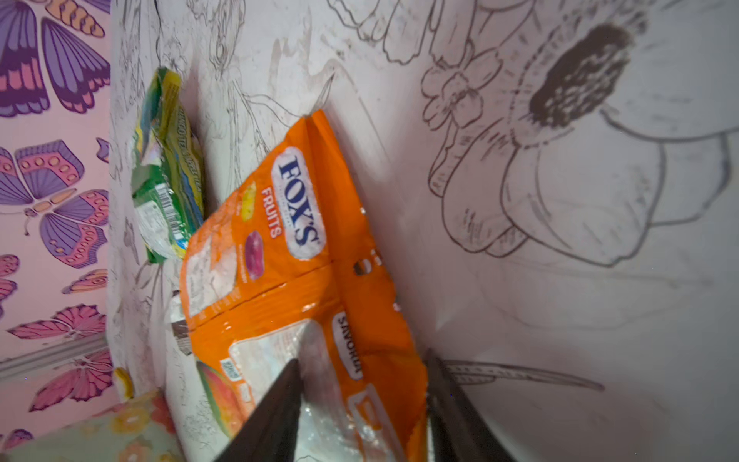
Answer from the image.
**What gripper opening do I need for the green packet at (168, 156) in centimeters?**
4.7 centimeters

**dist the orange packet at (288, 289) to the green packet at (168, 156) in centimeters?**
14.5 centimeters

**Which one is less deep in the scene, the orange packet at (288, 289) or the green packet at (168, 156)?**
the orange packet

